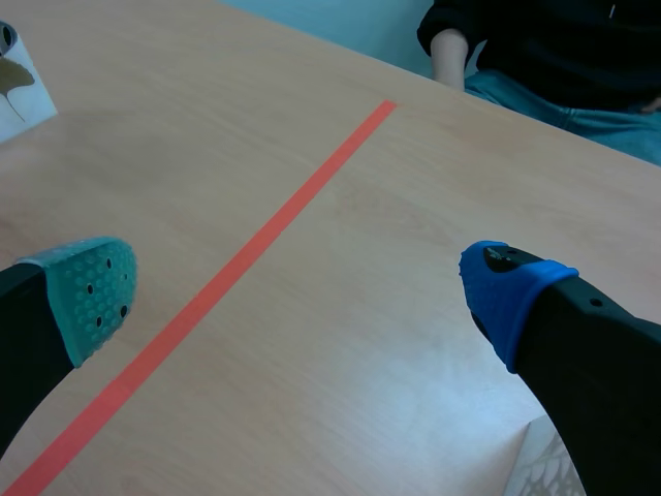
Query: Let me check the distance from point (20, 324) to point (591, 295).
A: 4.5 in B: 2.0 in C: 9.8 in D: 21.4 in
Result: A: 4.5 in
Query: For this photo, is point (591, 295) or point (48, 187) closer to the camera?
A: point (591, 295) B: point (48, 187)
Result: A: point (591, 295)
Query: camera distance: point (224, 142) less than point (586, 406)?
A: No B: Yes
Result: A: No
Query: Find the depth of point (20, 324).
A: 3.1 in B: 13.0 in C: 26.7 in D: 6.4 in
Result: A: 3.1 in
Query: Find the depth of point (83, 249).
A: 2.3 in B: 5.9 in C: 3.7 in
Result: C: 3.7 in
